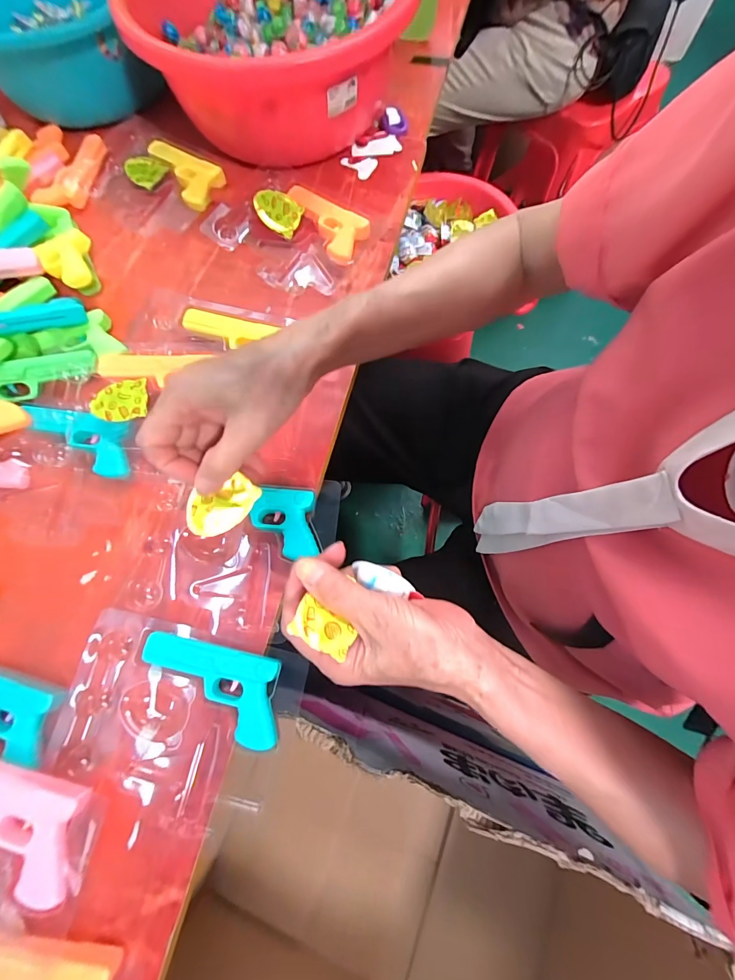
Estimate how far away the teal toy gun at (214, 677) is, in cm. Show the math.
Edge pixels: (141, 660), (271, 692)
Physical span: about 10.3 cm
Span in the image = sqrt((271 - 141)^2 + (692 - 660)^2) = 134 px
Focal length: about 370 px
Distance = focal length * physical span / span in the image = 370 * 10.3 / 134 = 28.4 cm
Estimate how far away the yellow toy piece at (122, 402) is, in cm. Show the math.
Edge pixels: (89, 403), (148, 403)
Physical span: about 5.3 cm
Span in the image = 148 - 89 = 59 px
Distance = focal length * physical span / span in the image = 370 * 5.3 / 59 = 33.2 cm
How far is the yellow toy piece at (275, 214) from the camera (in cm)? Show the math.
Edge pixels: (253, 197), (299, 226)
Physical span: about 6.0 cm
Span in the image = sqrt((299 - 253)^2 + (226 - 197)^2) = 54 px
Distance = focal length * physical span / span in the image = 370 * 6.0 / 54 = 41.1 cm
